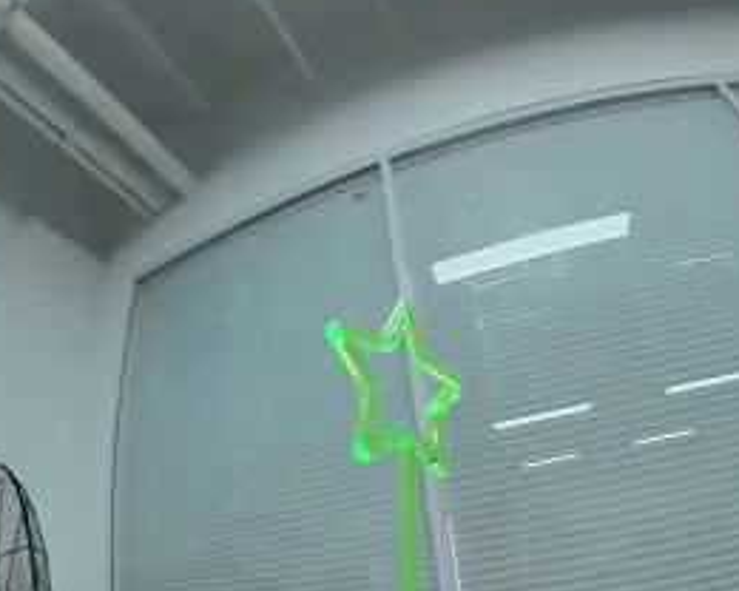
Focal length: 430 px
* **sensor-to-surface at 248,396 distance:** 1.23 metres
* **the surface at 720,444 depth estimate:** 0.67 metres
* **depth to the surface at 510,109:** 1.43 metres
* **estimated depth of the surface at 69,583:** 1.08 metres
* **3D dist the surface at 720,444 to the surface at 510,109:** 1.19 metres
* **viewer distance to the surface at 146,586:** 1.03 metres
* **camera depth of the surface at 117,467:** 1.34 metres
